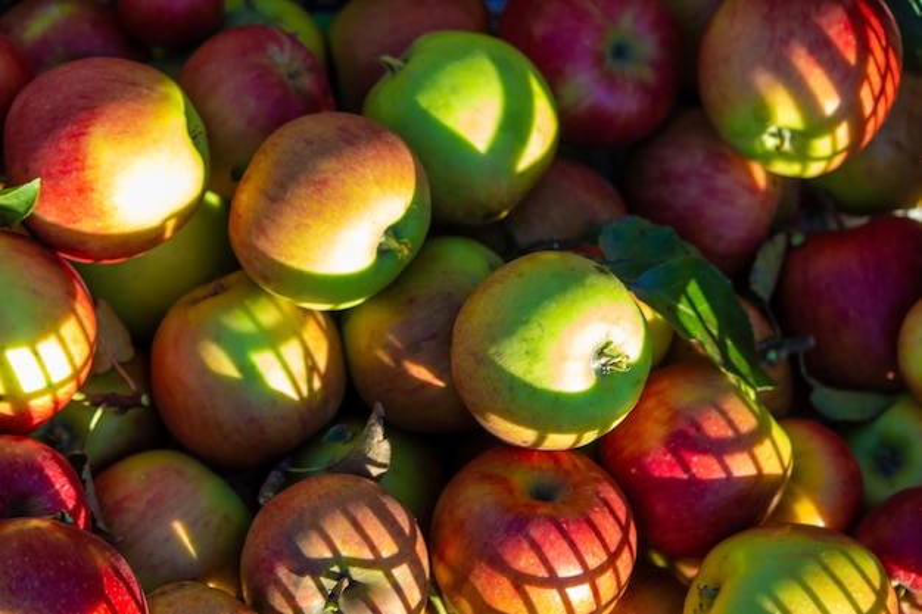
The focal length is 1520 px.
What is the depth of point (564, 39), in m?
0.640
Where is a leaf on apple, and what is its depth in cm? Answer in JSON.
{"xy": [685, 293], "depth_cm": 56.9}
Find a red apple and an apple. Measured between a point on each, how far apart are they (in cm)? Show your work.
Red apple: at (695, 460), depth ≈ 54.0 cm
Apple: at (330, 209), depth ≈ 52.4 cm
Gap in the image plane ≈ 15.6 cm
Depth gap = 54.0 - 52.4 = 1.6 cm
Total distance = √(gap in the image plane² + depth gap²) = √(15.6² + 1.6²) = 15.7 cm
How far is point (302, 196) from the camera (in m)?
0.524
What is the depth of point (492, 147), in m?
0.573
